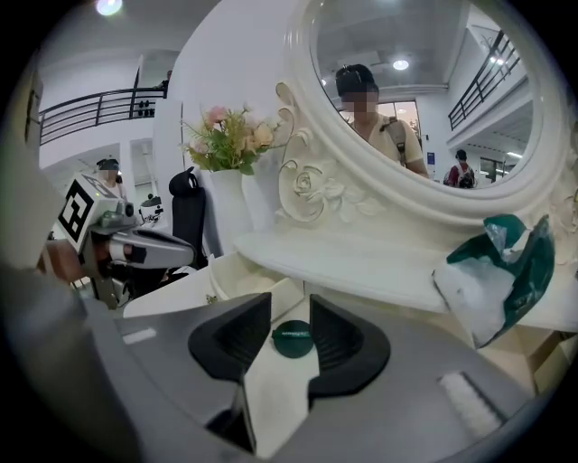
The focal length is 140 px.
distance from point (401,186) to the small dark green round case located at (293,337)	0.24 m
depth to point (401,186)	0.15 m
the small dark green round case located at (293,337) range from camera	0.14 m
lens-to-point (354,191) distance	0.21 m
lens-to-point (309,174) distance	0.23 m
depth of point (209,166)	0.28 m
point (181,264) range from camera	0.14 m
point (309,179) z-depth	0.23 m
